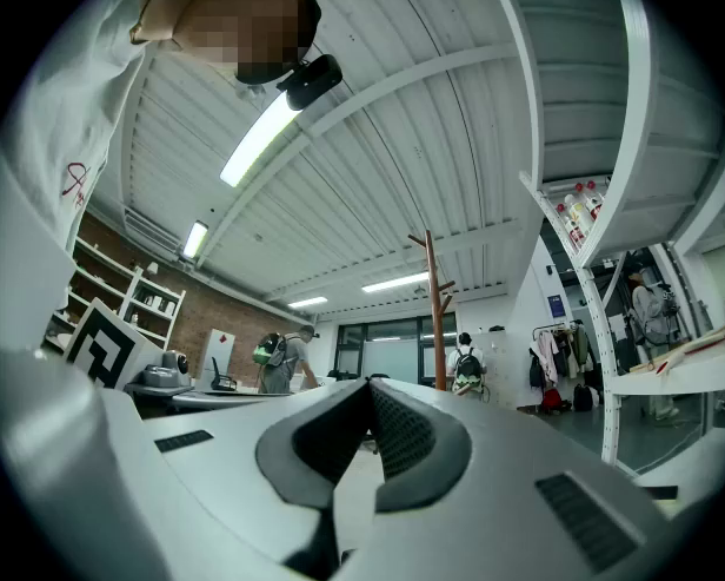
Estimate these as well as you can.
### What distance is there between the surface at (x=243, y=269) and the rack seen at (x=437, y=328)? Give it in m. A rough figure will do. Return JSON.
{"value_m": 4.2}

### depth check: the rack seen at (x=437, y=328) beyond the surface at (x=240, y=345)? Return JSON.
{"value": false}

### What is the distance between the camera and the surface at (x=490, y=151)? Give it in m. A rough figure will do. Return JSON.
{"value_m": 1.2}

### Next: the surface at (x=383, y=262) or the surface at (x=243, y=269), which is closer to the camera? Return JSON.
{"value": "surface at (x=383, y=262)"}

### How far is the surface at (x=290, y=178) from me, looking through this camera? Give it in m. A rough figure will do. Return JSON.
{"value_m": 1.7}

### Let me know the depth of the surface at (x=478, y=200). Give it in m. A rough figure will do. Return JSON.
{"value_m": 1.7}

